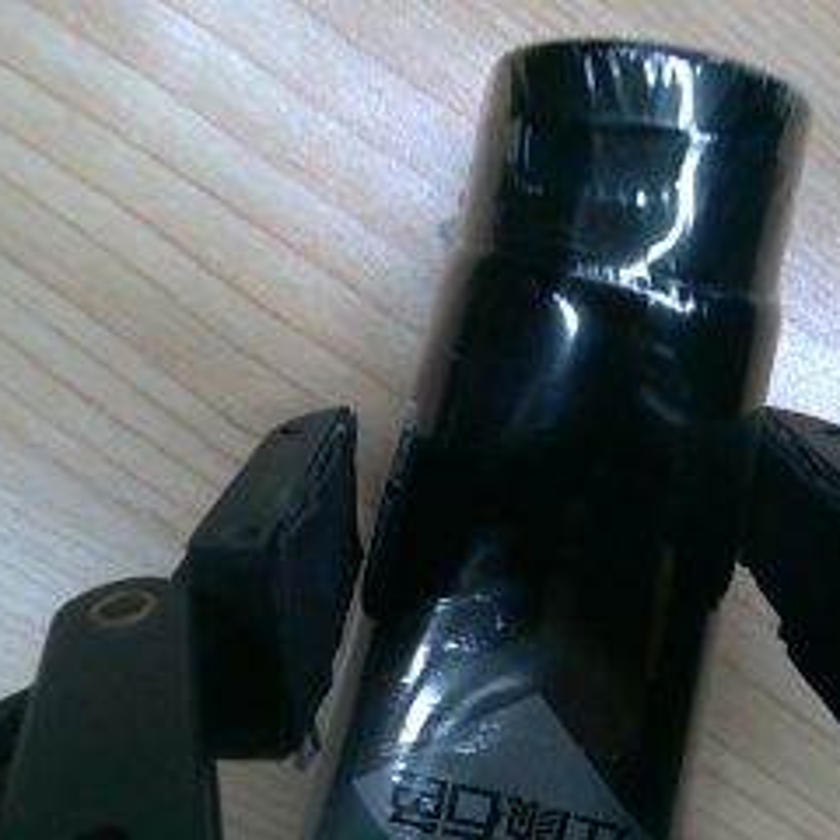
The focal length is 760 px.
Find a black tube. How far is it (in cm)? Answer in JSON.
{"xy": [554, 540], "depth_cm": 7.2}
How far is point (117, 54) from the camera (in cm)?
11.1
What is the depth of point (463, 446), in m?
0.074
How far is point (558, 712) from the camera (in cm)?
7.3
